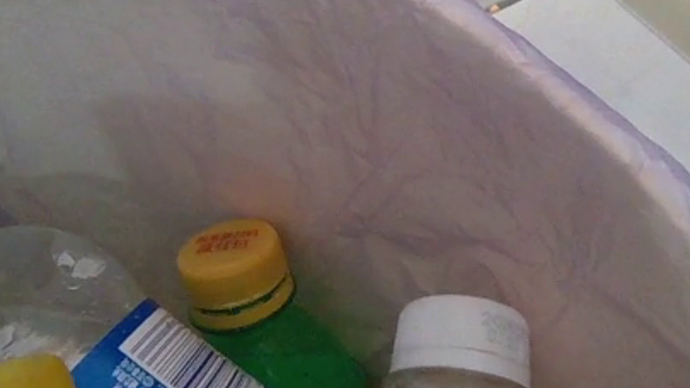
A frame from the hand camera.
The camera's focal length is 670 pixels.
Where in the image do you see a liner, and how far from the camera (in cm)? Don't guess: give n/a if it isn't shown. [280, 74], 15 centimeters
Find a yellow cap and give the pixel. Don't guess: give n/a if it isn't shown. [235, 269]
